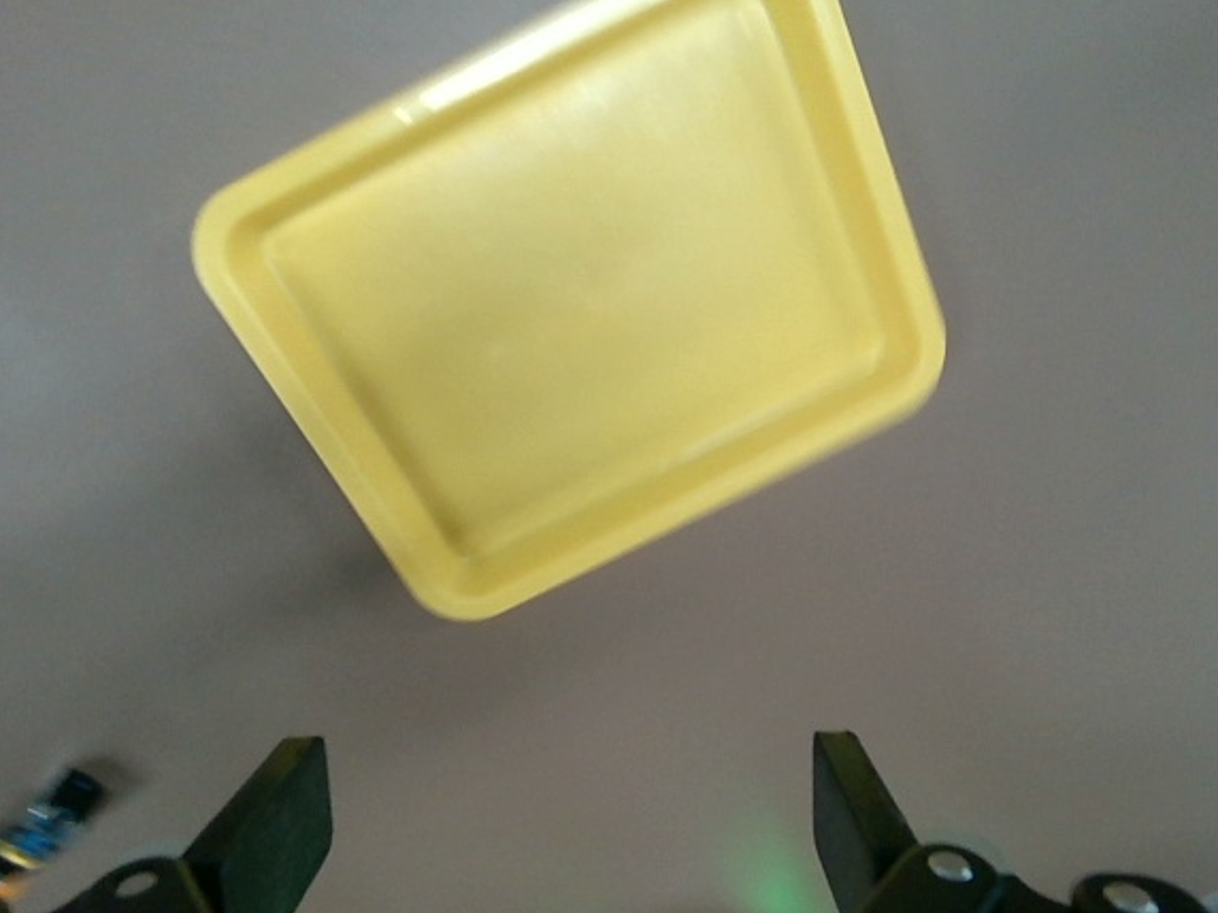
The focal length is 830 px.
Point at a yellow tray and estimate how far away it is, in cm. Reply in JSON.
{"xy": [580, 299], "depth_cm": 44.8}
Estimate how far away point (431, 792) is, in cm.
54.9
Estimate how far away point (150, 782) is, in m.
0.516
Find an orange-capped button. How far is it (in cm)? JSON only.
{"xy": [28, 826], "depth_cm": 47.9}
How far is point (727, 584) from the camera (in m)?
0.523
